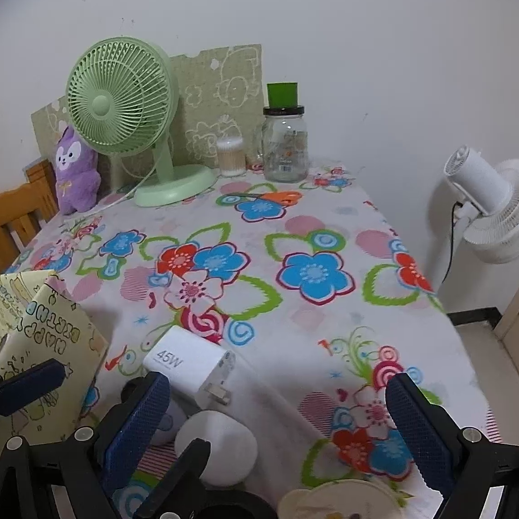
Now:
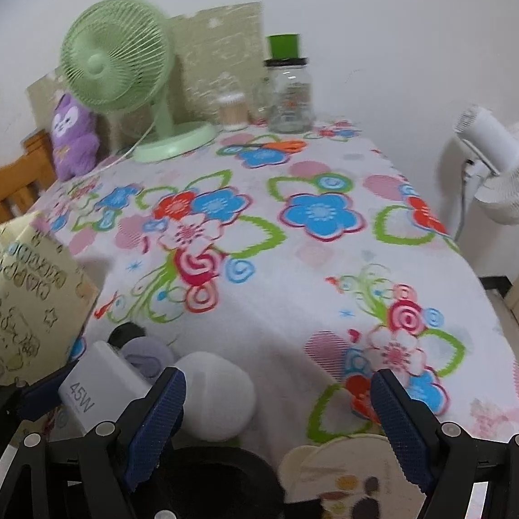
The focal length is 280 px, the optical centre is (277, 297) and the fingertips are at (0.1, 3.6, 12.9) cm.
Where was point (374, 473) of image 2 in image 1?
[357, 510]
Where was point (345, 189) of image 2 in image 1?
[337, 247]
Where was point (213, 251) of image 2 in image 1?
[215, 311]
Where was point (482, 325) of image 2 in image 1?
[458, 380]
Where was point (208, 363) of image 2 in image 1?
[214, 420]
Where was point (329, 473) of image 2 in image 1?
[320, 510]
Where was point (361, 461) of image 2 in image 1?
[346, 501]
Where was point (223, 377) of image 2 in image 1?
[227, 432]
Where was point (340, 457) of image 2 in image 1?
[329, 498]
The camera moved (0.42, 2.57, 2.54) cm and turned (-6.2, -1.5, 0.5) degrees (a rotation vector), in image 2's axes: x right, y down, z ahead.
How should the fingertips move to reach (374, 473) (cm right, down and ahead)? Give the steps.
Same point in image 1: (357, 510)
Lens distortion: too large to triangulate
Estimated depth ≈ 11.2 cm
Right of the camera ≈ 4.8 cm
Down from the camera ≈ 8.6 cm
Offset = (right, down, depth) - fingertips = (4.8, 8.6, 11.2) - (0.1, 3.6, 12.9) = (4.7, 5.0, -1.7) cm
Between the fingers? no
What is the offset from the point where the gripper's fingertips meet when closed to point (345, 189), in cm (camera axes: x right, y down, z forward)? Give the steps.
Same point in image 1: (337, 247)
Lens distortion: too large to triangulate
Estimated depth ≈ 28.8 cm
Right of the camera ≈ 7.6 cm
Down from the camera ≈ -12.1 cm
Offset = (right, down, depth) - fingertips = (7.6, -12.1, 28.8) - (0.1, 3.6, 12.9) = (7.5, -15.7, 15.9) cm
Between the fingers? no
